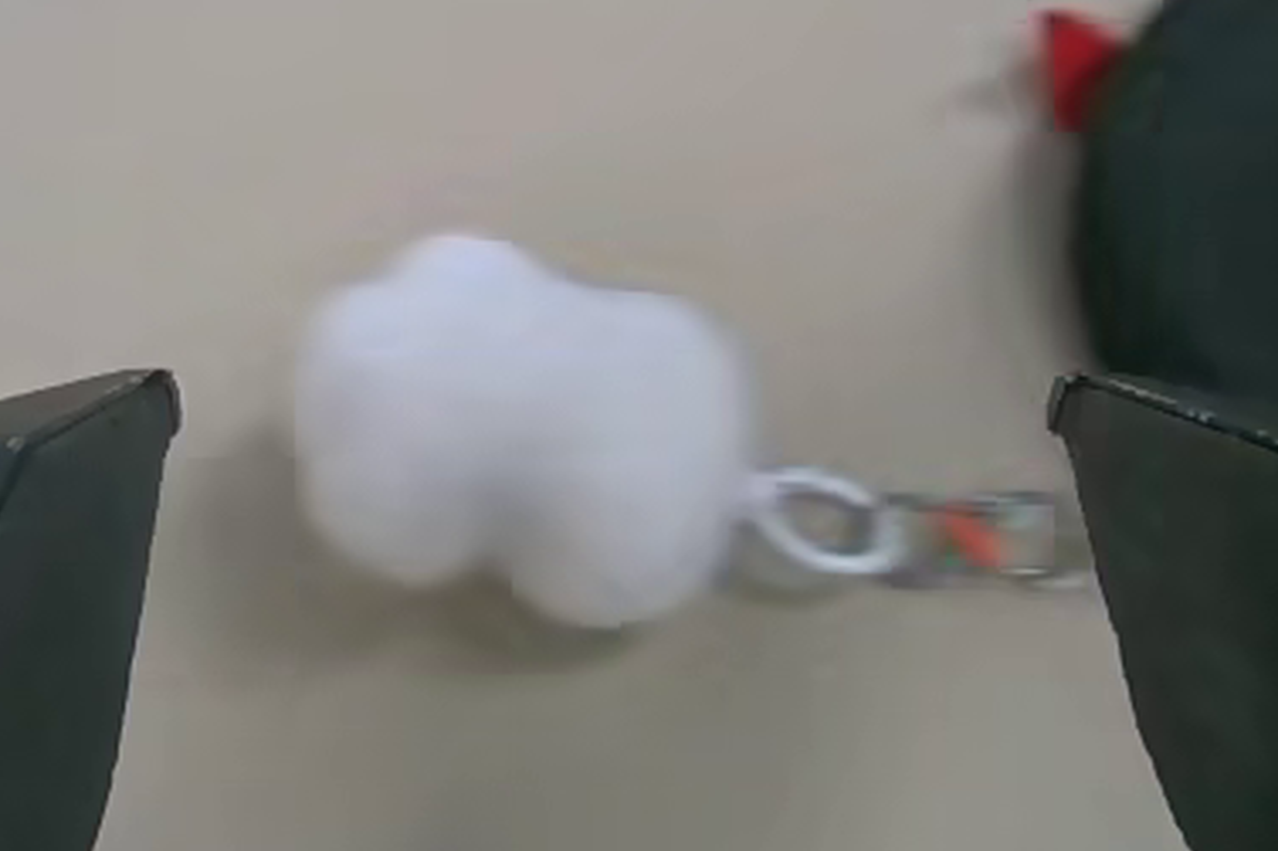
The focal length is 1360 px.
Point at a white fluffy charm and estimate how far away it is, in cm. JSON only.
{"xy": [523, 422], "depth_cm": 19.3}
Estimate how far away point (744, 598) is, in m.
0.197
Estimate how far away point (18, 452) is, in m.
0.076
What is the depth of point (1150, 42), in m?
0.258
